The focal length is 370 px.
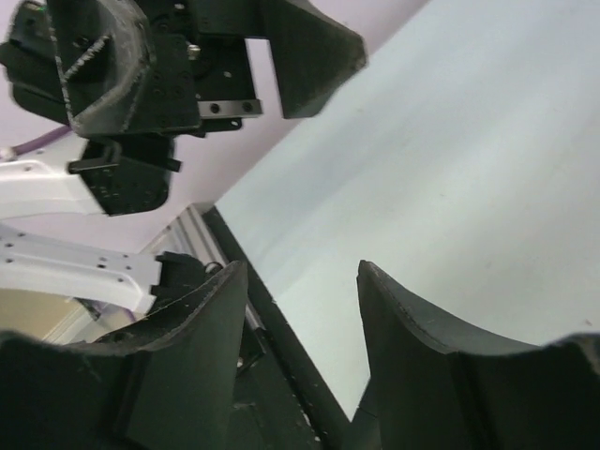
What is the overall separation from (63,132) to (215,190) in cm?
47.7

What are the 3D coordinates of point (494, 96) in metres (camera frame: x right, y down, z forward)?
(0.278, -0.192, 0.531)

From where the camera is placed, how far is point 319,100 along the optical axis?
0.604 feet

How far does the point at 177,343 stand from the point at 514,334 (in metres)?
0.39

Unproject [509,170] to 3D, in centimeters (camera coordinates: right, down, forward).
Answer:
(26.0, -7.2, 46.0)

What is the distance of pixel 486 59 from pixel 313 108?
515 mm

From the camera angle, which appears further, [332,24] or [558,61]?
[558,61]

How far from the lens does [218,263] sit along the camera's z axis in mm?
612

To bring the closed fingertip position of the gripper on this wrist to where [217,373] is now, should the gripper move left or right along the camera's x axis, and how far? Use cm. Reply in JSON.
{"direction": "left", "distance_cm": 2.3}

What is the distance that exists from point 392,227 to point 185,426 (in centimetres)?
45.5

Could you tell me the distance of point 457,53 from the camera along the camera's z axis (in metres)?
0.61

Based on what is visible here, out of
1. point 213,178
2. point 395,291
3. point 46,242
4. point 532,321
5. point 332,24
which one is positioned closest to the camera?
point 395,291

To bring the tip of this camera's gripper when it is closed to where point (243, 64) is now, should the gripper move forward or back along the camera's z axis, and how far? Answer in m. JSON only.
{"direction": "forward", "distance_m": 0.071}

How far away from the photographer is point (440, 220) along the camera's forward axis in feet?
1.55

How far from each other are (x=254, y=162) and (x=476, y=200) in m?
0.48

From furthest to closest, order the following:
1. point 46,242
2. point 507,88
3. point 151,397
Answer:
point 507,88, point 46,242, point 151,397

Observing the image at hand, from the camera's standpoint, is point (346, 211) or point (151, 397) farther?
point (346, 211)

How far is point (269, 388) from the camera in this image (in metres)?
0.47

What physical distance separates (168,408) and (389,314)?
0.187 feet

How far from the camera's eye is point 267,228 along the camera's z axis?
0.64 meters

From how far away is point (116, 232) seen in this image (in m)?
0.74

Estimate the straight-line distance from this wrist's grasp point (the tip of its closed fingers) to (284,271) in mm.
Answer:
419

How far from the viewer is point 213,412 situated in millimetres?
99

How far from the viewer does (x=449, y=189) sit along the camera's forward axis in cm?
49.1

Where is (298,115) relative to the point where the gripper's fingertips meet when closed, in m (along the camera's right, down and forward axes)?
(-0.002, -0.079, 0.055)

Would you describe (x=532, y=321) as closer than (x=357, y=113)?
Yes

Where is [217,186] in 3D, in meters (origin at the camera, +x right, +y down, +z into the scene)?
(-0.188, -0.089, 0.791)
